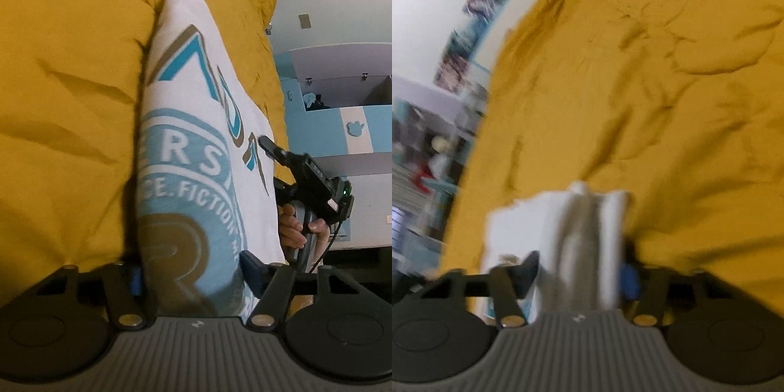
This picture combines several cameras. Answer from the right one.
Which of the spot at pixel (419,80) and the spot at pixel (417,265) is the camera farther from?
spot at pixel (417,265)

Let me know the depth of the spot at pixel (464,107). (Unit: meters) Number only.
1.73

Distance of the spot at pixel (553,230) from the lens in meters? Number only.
0.13

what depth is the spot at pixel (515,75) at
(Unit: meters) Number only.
1.16

